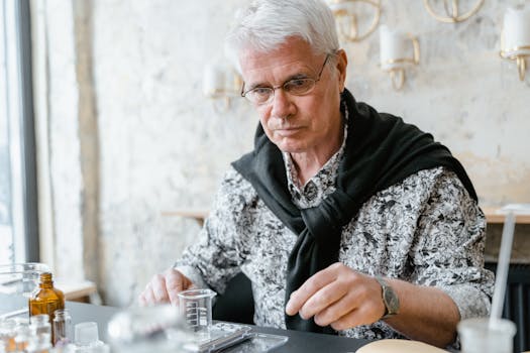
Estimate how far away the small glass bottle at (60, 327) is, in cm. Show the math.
Opposite edges: (61, 309), (62, 345)
Real size ≈ 6.3 cm
Size in the image = √((62 − 61)² + (345 − 309)²) = 36 px
Focal length ≈ 560 px
Distance from the camera = focal length × real size / size in the image = 560 × 6.3 / 36 = 98.0 cm
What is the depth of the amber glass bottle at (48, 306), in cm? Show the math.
Opposite edges: (44, 272), (52, 343)
Real size ≈ 13.3 cm
Size in the image = √((52 − 44)² + (343 − 272)²) = 71 px
Distance from the camera = focal length × real size / size in the image = 560 × 13.3 / 71 = 104.9 cm
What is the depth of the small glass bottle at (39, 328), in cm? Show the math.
Opposite edges: (31, 316), (50, 342)
Real size ≈ 4.7 cm
Size in the image = √((50 − 31)² + (342 − 316)²) = 32 px
Distance from the camera = focal length × real size / size in the image = 560 × 4.7 / 32 = 82.2 cm
